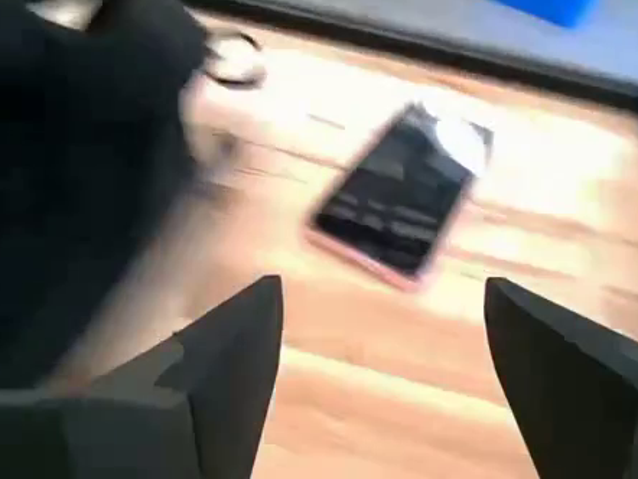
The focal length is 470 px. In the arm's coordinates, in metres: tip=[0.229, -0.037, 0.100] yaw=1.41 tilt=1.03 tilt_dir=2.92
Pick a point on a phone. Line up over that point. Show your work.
Phone: pixel (381, 218)
Spot straight below the gripper: (339, 437)
Gap right in the picture ≈ 0.024 m
Gap up in the picture ≈ 0.122 m
Picture right, in the arm's axes = (cos(yaw), sin(yaw)) = (cos(1.41), sin(1.41)) = (0.160, 0.987)
Picture up, in the arm's axes = (-sin(yaw), cos(yaw)) = (-0.987, 0.160)
Move = gap right × picture right + gap up × picture up = 0.024 × (0.160, 0.987) + 0.122 × (-0.987, 0.160) = (-0.117, 0.043) m
Target = tip + move = (0.229, -0.037) + (-0.117, 0.043) = (0.112, 0.006) m
Length of the move = √((-0.117)² + 0.043²) = 0.125 m
Lined up before the move (within 0.02 m)? 0.125 ≥ 0.02, so no
